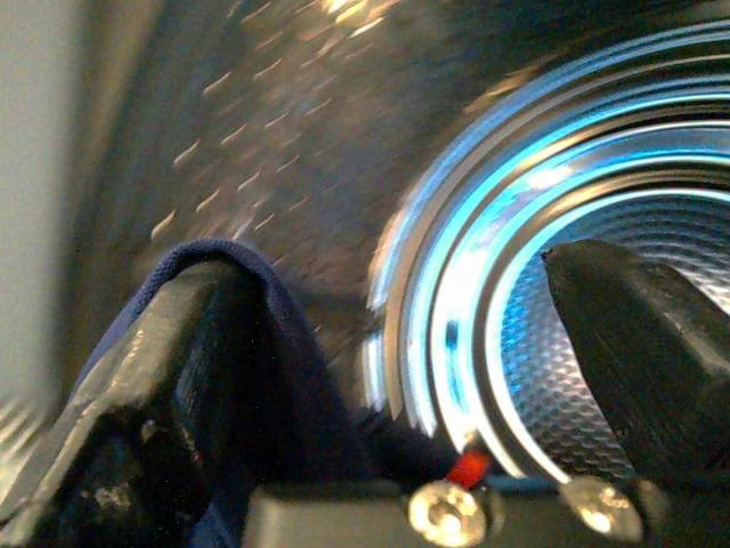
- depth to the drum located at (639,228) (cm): 47.4
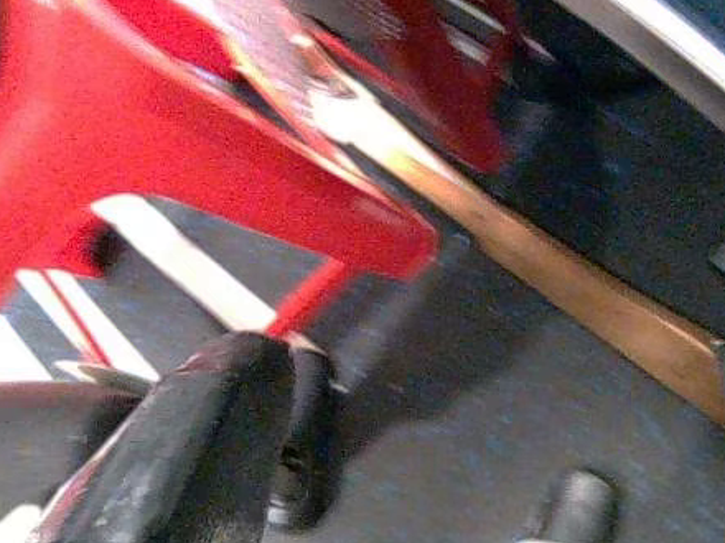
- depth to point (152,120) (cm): 36.5
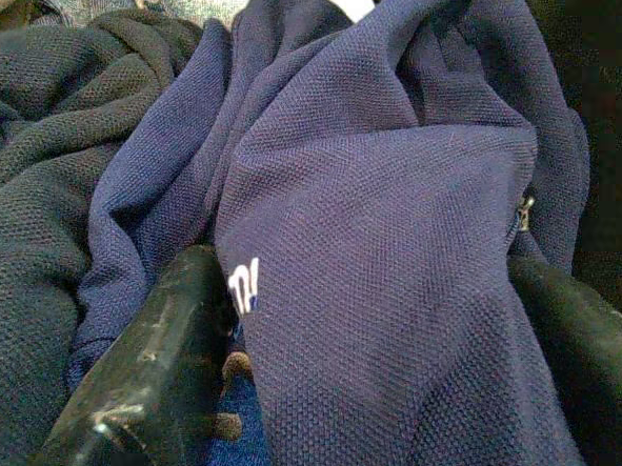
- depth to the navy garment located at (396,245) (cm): 6.9
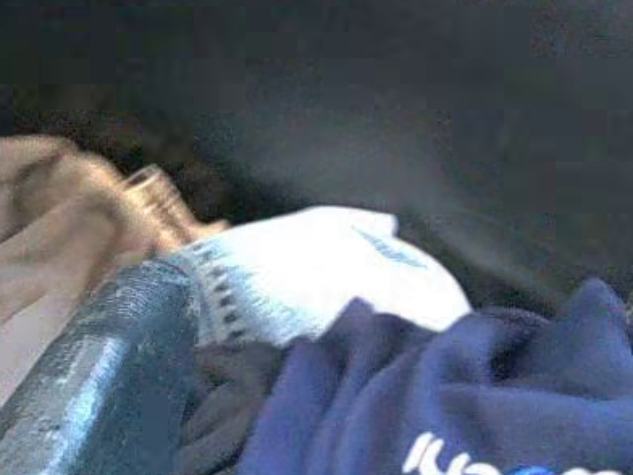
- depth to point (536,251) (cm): 24.0
